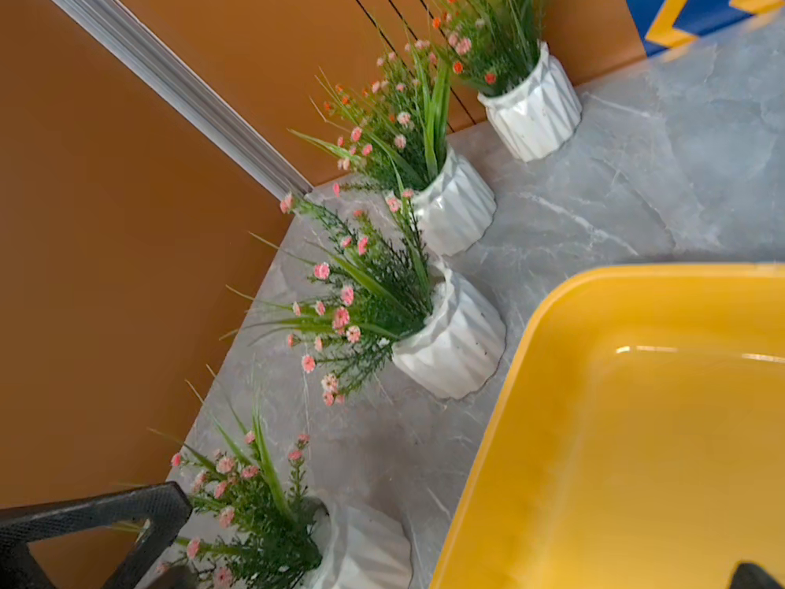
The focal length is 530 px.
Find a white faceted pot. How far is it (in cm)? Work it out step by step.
Pixel: (537, 113)
Edge pixels: (498, 134), (569, 80)
Size in the image = √((569 − 498)² + (134 − 80)²) = 89 px
Physical size ≈ 8.8 cm
Depth = focal length × physical size ÷ size in the image = 530 × 8.8 ÷ 89 = 52.4 cm
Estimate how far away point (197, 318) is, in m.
0.78
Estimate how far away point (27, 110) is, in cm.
64.8
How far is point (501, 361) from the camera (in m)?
0.46
